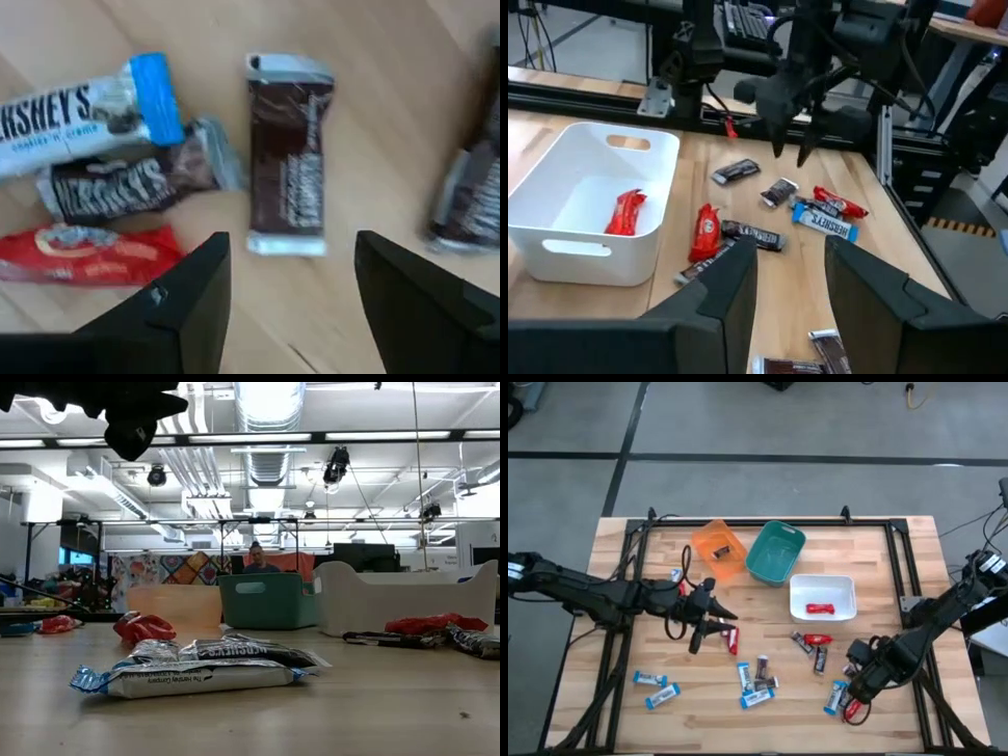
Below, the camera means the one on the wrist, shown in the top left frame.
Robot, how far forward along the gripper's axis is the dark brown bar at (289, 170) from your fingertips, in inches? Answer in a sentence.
Only counting the approach direction, the dark brown bar at (289, 170) is forward of the fingertip plane by 1.7 in.
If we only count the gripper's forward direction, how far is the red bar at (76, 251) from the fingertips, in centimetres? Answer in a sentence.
The fingertips would come level with the red bar at (76, 251) after a forward move of 3.9 cm.
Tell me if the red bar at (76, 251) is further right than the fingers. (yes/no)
No
